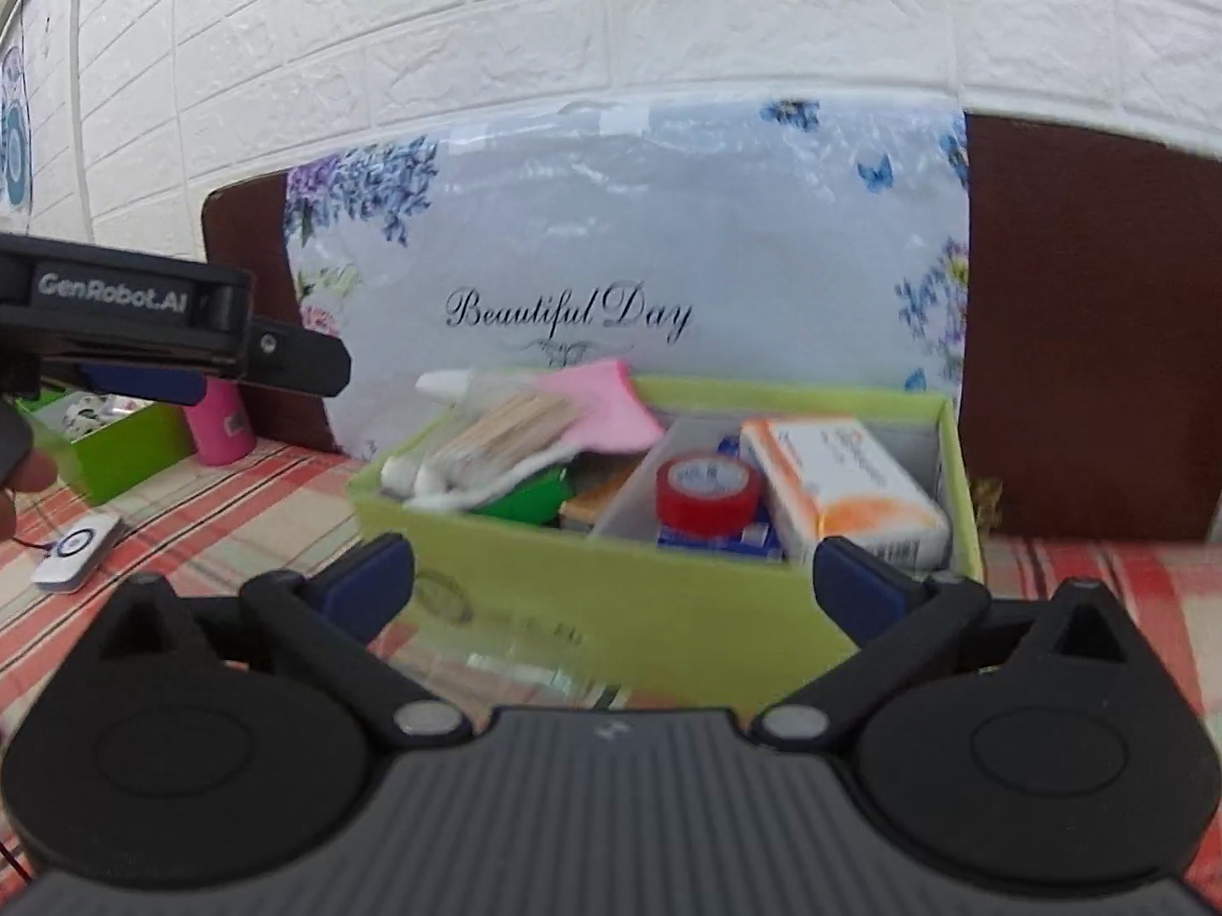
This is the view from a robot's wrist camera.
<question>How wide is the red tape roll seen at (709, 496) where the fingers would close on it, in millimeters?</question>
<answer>About 46 mm</answer>
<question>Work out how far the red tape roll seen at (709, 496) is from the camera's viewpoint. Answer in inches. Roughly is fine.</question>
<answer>About 10 in</answer>
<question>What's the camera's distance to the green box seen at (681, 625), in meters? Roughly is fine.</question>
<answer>About 0.23 m</answer>
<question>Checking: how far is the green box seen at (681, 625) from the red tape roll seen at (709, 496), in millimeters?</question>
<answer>About 57 mm</answer>
